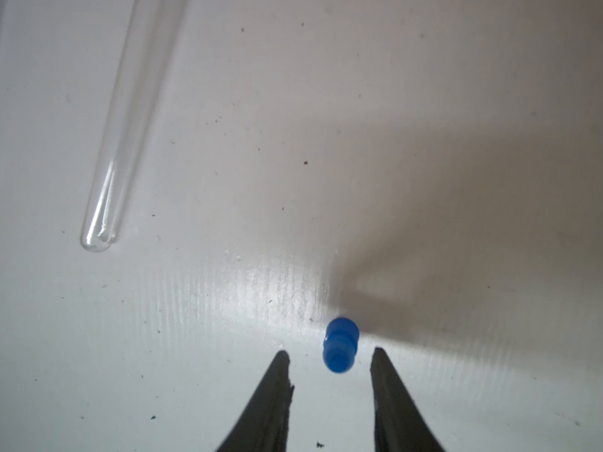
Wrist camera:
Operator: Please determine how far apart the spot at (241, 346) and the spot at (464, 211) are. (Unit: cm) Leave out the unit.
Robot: 12.8
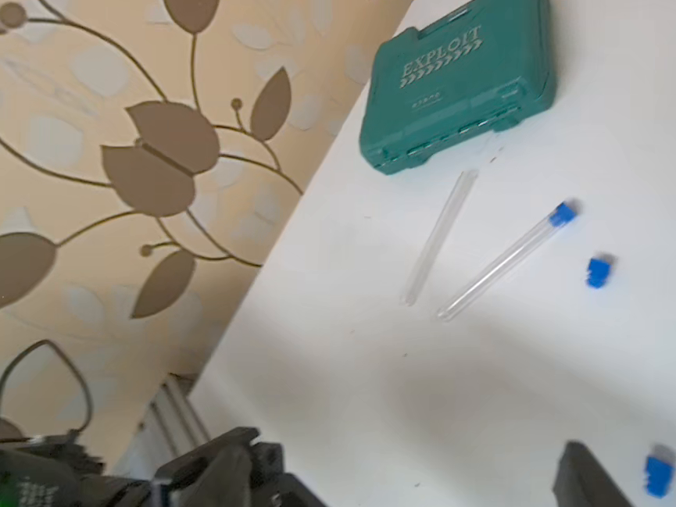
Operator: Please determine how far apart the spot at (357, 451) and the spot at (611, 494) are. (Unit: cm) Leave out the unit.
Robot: 47.3
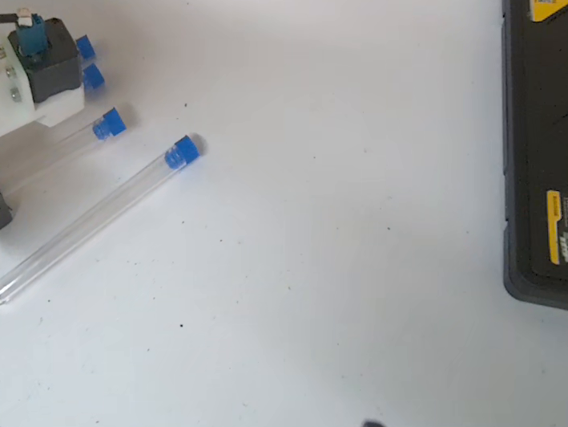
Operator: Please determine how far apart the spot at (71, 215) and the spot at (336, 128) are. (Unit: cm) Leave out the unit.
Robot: 18.8
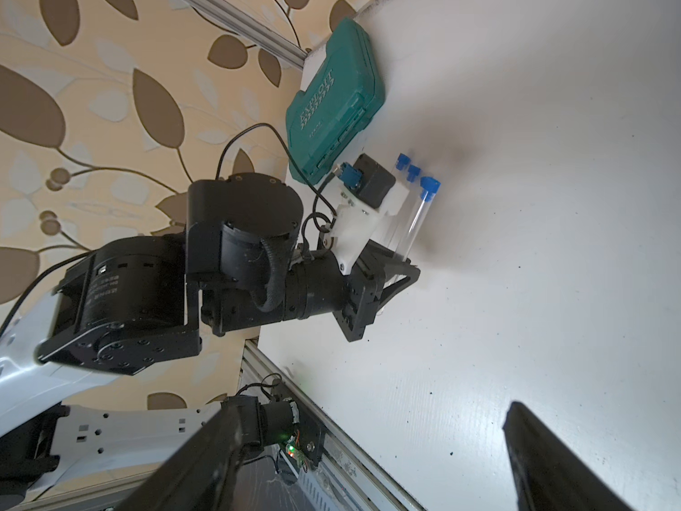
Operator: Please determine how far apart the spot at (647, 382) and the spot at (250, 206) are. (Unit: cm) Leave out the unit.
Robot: 31.0
